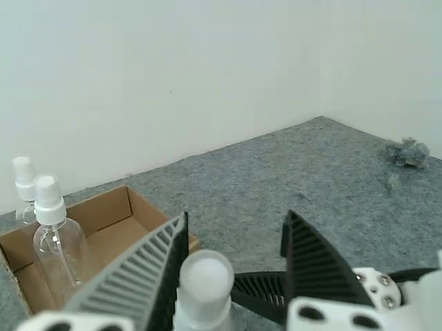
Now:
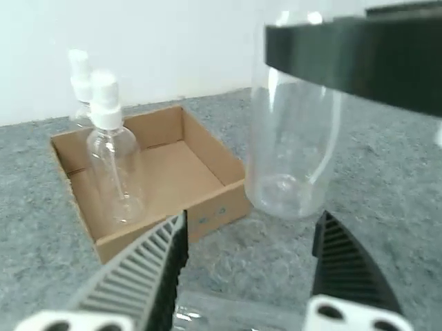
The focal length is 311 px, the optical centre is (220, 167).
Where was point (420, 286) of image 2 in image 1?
hidden
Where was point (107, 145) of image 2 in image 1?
[52, 238]
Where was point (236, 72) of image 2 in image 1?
[176, 144]
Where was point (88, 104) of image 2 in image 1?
[33, 202]
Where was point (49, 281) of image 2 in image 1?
out of view
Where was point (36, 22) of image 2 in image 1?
out of view
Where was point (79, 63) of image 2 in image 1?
[20, 168]
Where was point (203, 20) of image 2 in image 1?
[138, 106]
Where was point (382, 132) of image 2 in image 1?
[311, 179]
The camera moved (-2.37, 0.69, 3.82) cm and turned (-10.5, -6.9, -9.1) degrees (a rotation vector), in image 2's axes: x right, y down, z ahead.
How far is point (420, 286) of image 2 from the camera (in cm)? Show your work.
Match in image 1: hidden, so can't triangulate
Depth: about 28.7 cm
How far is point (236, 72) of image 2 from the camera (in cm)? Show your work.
Match in image 1: (176, 144)
Lens distortion: small
With the camera's turn undone = (176, 144) rotated by (10.5, 6.9, 9.1) degrees = (222, 82)
Disparity in x = 222 - 236 = -14 px
Pixels from centre = 222 - 220 = 2 px
Depth = (focal length * move right - pixels from centre * move ahead) / disparity = (311 * (-2.37) - 2 * 3.82) / (-14) = (-737.07 - 7.64) / (-14) = -744.71 / (-14) = 53.2 cm
